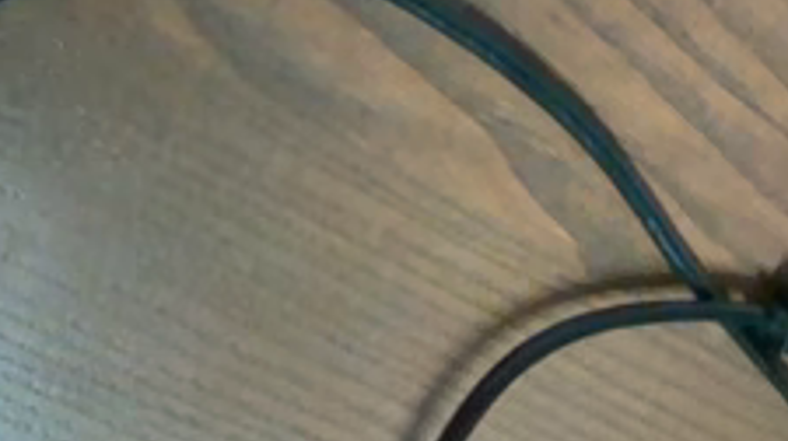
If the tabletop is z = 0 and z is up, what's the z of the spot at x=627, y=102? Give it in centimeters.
0.0 cm
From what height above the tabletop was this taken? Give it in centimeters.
19.0 cm
